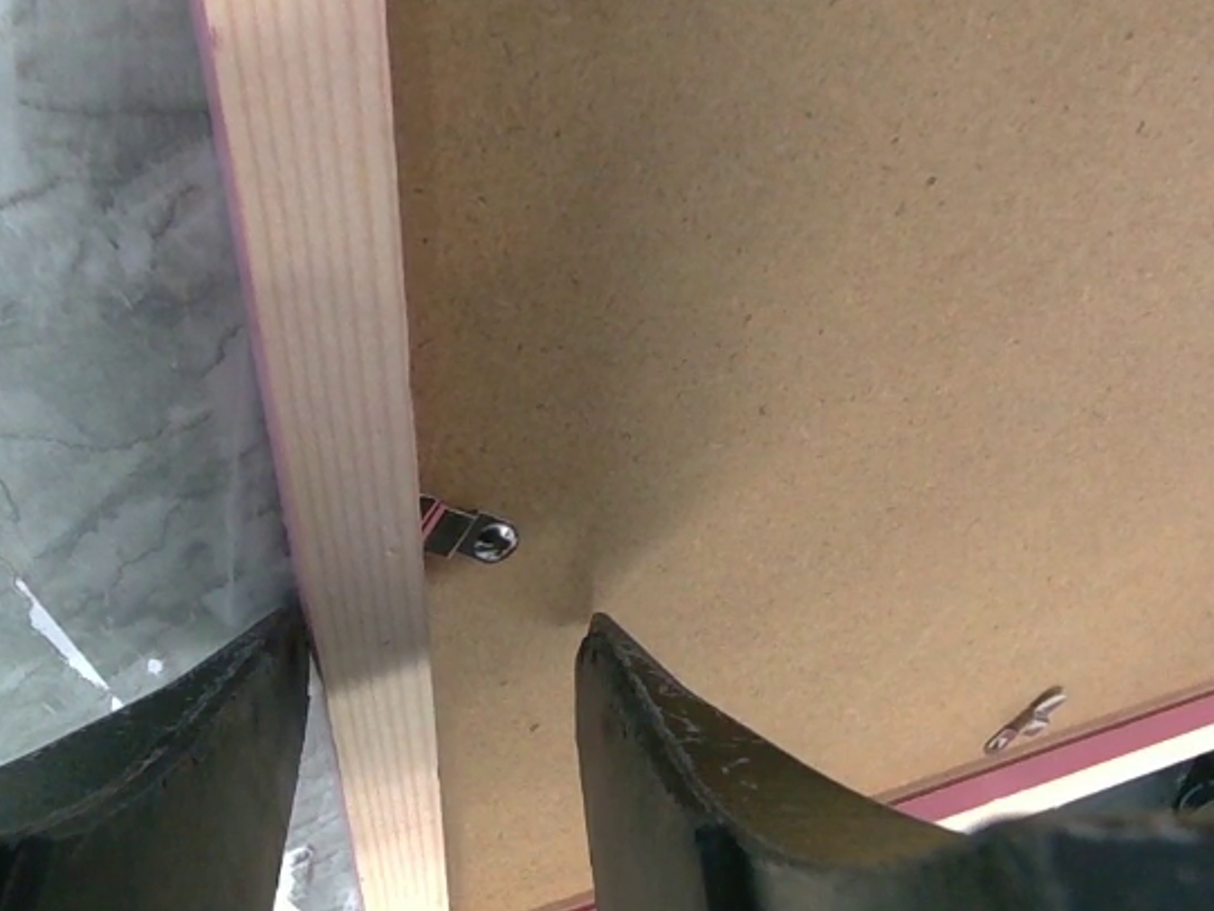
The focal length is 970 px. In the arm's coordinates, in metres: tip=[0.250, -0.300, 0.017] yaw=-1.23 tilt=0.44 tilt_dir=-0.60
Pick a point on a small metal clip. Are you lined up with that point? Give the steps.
Small metal clip: pixel (472, 535)
Spot straight below the gripper: (438, 623)
Error right in the image: about 0.005 m
Error up in the image: about 0.017 m
Image right, in the arm's axes = (cos(yaw), sin(yaw)) = (cos(-1.23), sin(-1.23)) = (0.334, -0.942)
Image up, in the arm's axes = (-sin(yaw), cos(yaw)) = (0.942, 0.334)
Move = error right * image right + error up * image up = 0.005 * (0.334, -0.942) + 0.017 * (0.942, 0.334) = (0.018, 0.001) m
New position = tip + move = (0.250, -0.300) + (0.018, 0.001) = (0.268, -0.299) m
Length of the move = sqrt(0.018^2 + 0.001^2) = 0.018 m
Lined up (within 0.02 m)? 0.018 < 0.02, so yes
